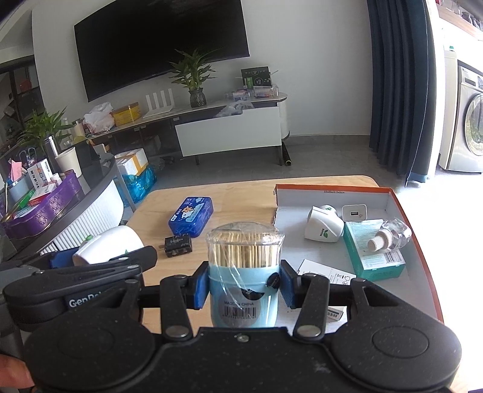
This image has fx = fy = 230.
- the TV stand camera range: 1183 mm.
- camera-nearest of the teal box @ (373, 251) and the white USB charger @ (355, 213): The teal box.
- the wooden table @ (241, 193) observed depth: 495 mm.
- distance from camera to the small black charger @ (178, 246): 356 mm.
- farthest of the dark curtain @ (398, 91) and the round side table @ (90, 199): The dark curtain.
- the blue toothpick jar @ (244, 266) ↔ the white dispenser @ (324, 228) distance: 235 mm.
